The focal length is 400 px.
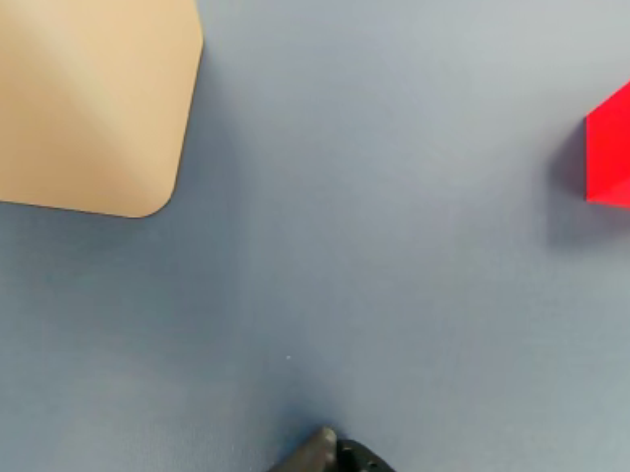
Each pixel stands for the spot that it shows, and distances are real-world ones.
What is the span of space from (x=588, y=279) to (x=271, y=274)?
112 mm

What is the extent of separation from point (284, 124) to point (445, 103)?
6.3 cm

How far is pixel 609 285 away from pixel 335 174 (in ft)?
0.34

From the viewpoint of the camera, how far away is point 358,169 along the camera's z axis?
0.16 m

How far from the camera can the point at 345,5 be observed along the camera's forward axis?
0.18 m

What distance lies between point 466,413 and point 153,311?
0.11 meters

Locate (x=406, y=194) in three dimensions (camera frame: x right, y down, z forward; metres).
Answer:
(0.033, -0.014, 0.158)

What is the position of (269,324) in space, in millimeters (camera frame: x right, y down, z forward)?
(-16, 32, 138)

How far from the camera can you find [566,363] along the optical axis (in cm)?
14.4

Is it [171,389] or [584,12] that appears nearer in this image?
[171,389]

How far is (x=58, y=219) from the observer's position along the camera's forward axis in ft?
0.46

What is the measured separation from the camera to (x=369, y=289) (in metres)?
0.14

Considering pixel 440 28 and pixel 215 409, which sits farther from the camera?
pixel 440 28

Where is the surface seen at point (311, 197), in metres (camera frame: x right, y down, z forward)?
(-0.002, -0.014, 0.154)

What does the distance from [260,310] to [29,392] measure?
8.7 centimetres

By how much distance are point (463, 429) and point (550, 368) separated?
0.04 m

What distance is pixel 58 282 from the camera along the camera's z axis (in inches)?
5.28

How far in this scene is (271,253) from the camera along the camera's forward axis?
0.15 metres

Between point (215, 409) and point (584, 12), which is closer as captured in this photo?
point (215, 409)

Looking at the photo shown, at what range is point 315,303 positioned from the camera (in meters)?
0.14

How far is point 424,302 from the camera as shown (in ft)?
0.48
